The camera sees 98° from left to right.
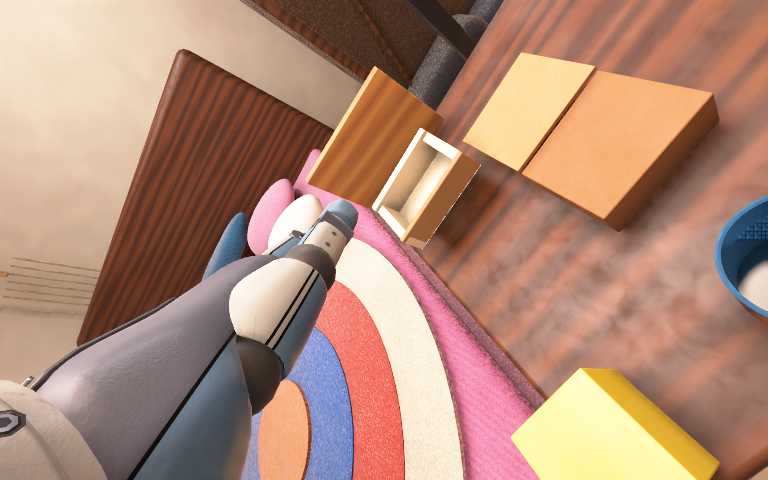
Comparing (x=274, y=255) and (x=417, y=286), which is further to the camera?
(x=417, y=286)

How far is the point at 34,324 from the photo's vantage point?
7.262 ft

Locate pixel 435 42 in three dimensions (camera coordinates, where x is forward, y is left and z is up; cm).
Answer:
(149.3, -23.0, 88.3)

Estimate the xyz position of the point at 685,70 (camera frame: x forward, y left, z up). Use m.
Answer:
(0.342, -0.309, 0.174)

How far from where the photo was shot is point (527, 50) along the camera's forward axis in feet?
1.638

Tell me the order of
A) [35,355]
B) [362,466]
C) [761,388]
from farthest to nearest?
[35,355]
[362,466]
[761,388]

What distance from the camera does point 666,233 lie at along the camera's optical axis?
32.0cm

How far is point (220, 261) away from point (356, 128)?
1485mm

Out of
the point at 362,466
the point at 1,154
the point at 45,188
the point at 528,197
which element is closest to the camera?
the point at 528,197

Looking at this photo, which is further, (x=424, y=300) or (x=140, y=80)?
(x=140, y=80)

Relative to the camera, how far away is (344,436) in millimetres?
917

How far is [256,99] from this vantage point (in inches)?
63.46

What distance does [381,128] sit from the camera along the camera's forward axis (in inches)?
22.29

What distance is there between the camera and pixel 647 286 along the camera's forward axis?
0.321 m

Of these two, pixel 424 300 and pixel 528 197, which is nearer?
pixel 528 197

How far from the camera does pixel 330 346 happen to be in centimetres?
108.0

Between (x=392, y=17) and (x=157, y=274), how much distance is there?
1787mm

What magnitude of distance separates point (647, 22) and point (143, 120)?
237.9cm

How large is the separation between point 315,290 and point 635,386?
352mm

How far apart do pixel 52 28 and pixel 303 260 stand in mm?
2418

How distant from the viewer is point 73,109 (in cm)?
180.8

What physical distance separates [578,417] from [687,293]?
15.5cm

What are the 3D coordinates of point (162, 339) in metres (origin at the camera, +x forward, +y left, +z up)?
(0.062, 0.041, -0.019)
